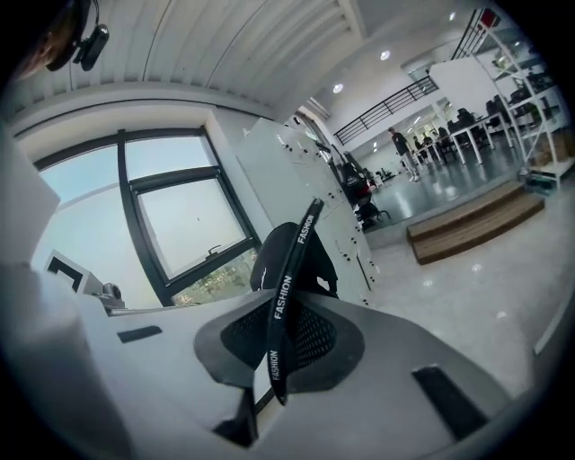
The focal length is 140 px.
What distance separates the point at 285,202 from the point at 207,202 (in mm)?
746

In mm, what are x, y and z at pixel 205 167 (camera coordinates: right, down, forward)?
(-812, -594, 1208)

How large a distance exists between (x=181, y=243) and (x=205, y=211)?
13.86 inches

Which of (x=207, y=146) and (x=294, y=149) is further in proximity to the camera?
(x=207, y=146)

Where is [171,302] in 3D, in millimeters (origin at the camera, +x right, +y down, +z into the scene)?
(-771, 520, 686)

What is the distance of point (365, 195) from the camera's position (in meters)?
1.963

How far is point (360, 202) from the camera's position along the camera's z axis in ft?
6.564

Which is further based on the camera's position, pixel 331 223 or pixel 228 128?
pixel 228 128

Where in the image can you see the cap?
[317, 261]

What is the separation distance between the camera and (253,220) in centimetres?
131.7

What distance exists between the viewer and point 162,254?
2.596 ft

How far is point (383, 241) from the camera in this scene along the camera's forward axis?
1.850 meters

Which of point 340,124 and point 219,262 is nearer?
point 219,262

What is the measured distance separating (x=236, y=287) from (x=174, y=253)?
23.22 inches

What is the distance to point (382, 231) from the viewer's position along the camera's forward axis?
181.3 cm

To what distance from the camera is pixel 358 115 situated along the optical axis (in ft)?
17.107

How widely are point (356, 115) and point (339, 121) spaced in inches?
37.69

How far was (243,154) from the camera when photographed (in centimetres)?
110.1
